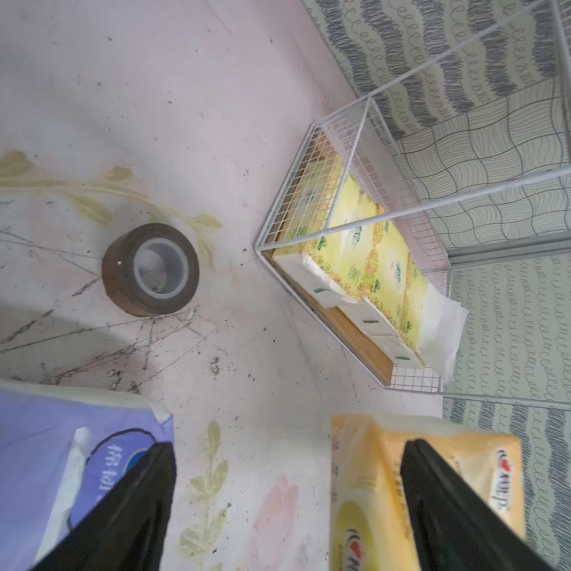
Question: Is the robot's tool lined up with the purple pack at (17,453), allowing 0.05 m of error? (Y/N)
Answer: N

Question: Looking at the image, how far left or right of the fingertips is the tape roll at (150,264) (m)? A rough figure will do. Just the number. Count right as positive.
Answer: -0.09

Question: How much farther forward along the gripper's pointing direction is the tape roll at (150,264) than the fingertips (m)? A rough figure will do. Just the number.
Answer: 0.13

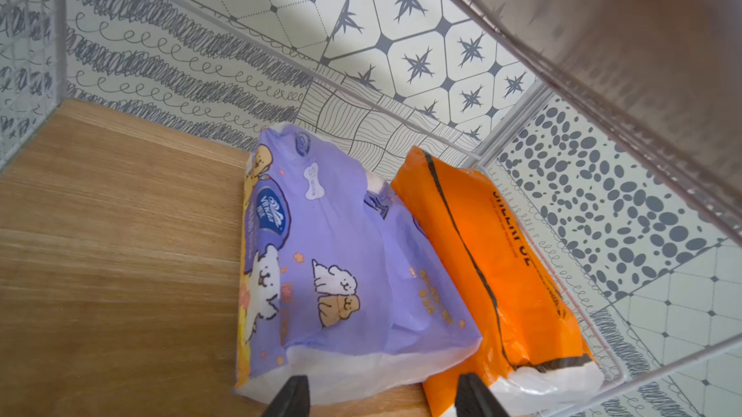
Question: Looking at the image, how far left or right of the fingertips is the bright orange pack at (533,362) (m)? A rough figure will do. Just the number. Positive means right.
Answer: 0.07

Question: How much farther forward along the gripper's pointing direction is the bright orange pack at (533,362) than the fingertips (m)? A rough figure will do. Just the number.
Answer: 0.03

